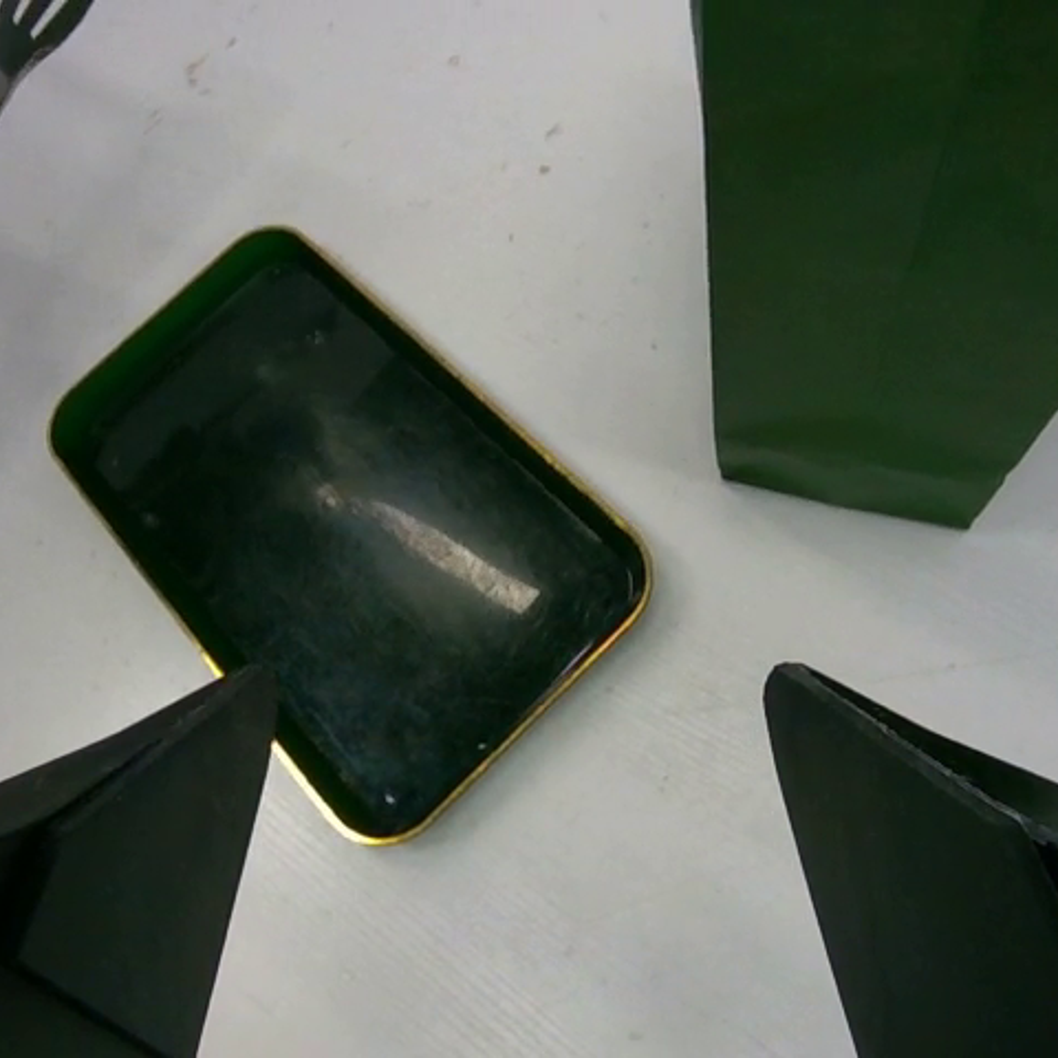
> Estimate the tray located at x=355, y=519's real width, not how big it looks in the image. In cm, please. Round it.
I'd say 18 cm.
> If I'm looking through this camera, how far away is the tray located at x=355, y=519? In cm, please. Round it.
Looks like 44 cm.
